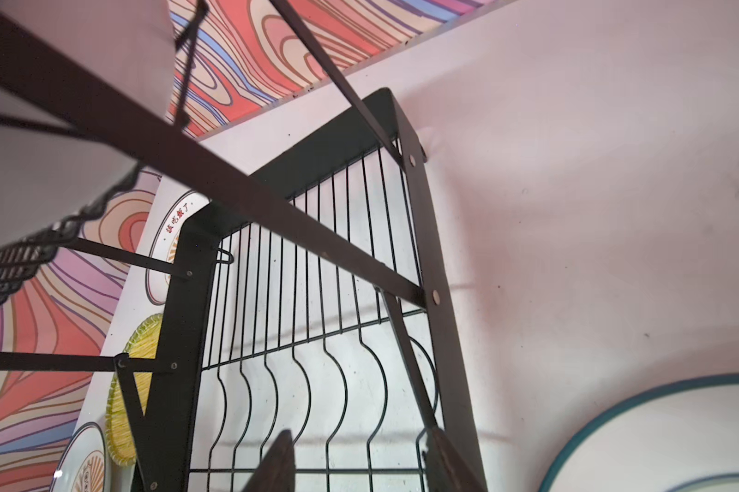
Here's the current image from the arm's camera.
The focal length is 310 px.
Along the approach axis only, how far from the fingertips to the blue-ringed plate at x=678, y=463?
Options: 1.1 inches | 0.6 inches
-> 1.1 inches
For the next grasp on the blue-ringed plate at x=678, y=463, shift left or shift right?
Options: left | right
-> right
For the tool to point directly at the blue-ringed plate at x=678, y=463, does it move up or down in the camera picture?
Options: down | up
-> down
